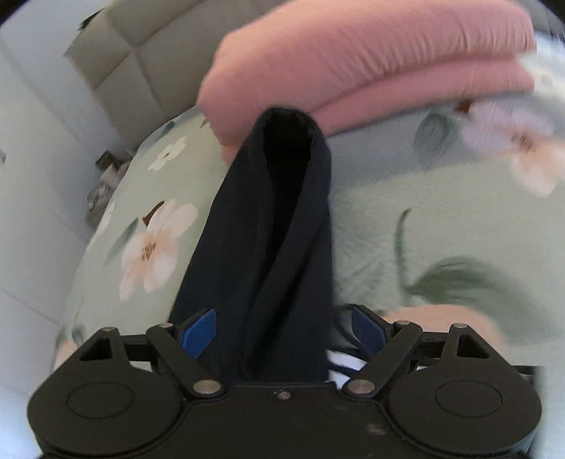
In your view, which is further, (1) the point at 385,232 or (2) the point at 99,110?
(2) the point at 99,110

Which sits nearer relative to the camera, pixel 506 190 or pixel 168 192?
pixel 506 190

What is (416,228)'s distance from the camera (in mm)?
281

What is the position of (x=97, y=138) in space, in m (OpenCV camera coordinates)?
(-1.142, -0.648, 1.189)

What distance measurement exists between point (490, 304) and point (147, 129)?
3.995 ft

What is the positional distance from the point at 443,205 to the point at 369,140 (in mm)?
183

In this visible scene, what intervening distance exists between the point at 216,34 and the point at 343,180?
752mm

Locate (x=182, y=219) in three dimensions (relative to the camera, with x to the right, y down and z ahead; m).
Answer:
(-0.207, -0.052, 0.493)

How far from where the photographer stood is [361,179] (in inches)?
14.16

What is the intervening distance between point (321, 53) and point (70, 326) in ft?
2.69

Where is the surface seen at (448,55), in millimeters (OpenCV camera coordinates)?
(269, -315, 285)

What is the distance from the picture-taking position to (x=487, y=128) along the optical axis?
314 mm

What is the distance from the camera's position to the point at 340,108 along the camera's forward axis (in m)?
0.40

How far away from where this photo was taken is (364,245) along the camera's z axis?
29.8cm

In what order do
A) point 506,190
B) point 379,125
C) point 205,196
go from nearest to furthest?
1. point 506,190
2. point 379,125
3. point 205,196

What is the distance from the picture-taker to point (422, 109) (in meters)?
0.39

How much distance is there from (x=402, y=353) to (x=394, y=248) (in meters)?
0.23

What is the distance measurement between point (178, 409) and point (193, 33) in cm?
101.9

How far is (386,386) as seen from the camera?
5.8 centimetres

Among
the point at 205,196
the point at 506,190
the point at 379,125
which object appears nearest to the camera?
the point at 506,190

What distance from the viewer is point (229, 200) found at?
0.36m

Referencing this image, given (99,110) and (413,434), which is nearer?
(413,434)

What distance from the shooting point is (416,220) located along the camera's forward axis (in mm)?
287
